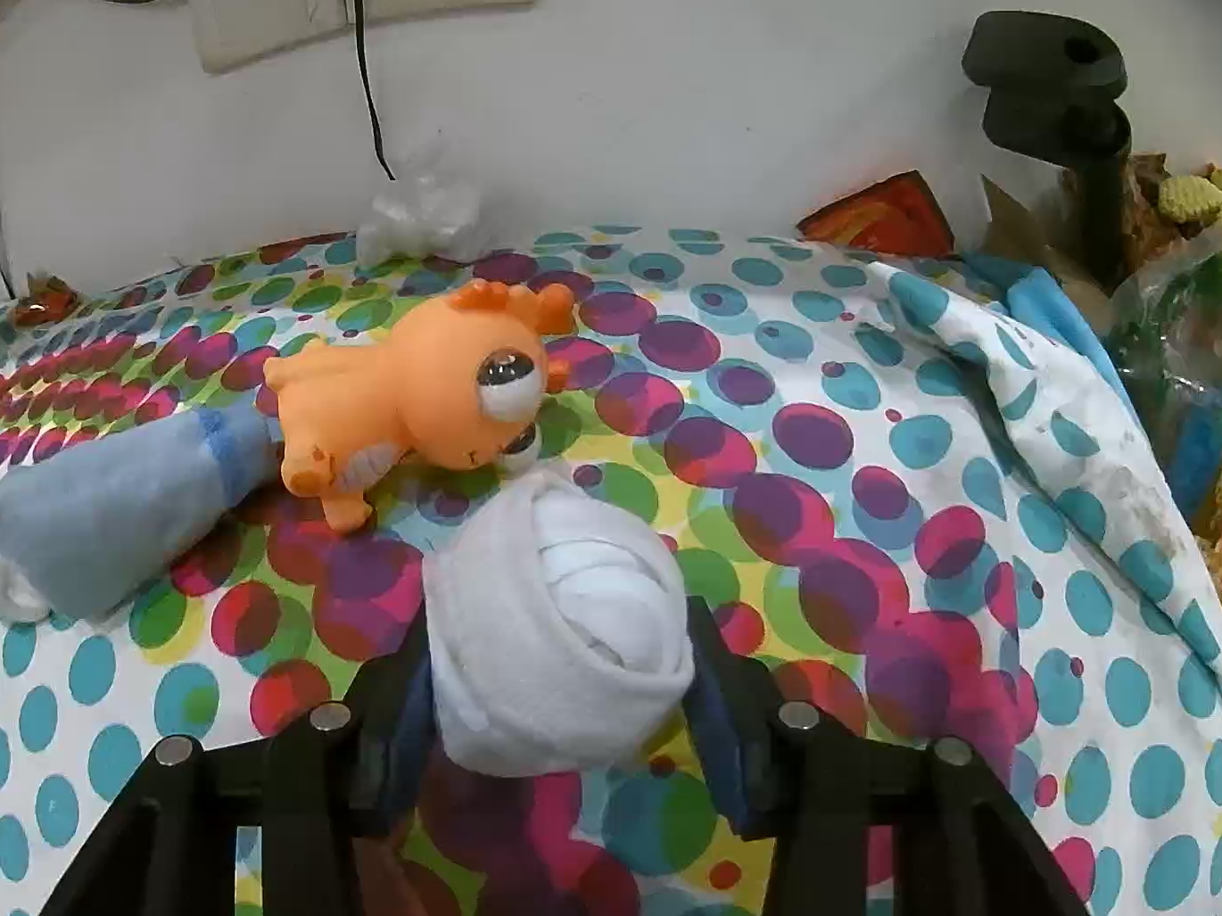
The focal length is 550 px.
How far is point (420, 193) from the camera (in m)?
0.22
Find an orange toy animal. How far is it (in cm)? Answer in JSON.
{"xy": [422, 402], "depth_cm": 12.5}
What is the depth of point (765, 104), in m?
0.20
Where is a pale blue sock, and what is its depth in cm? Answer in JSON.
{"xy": [107, 518], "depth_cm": 11.3}
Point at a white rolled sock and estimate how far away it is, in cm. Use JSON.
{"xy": [563, 622], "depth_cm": 8.1}
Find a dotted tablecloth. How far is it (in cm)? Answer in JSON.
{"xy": [877, 580], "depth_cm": 12.9}
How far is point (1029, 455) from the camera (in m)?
0.14
